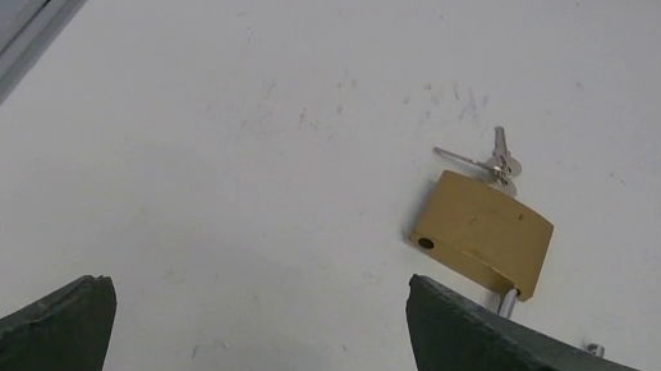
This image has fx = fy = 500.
* **the brass padlock width, estimated (mm):** 66
* **deeper object, the key at (503, 161) vs the brass padlock:** key
* **d(the brass padlock at (480, 232), the key at (503, 161)) (mm):** 71
